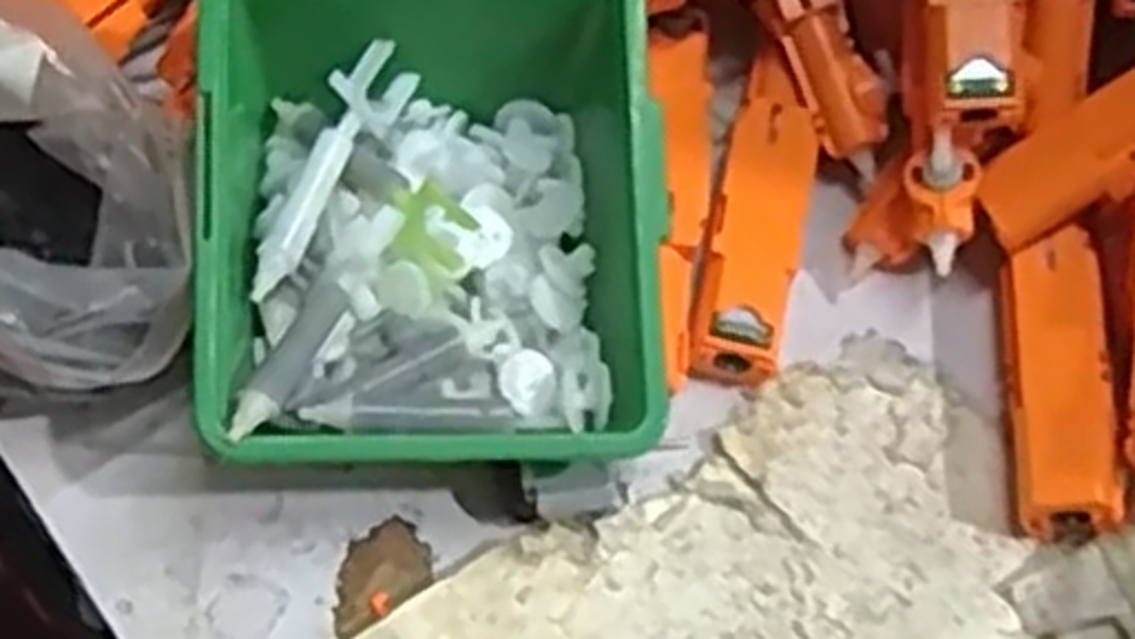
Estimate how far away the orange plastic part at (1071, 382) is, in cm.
39.4
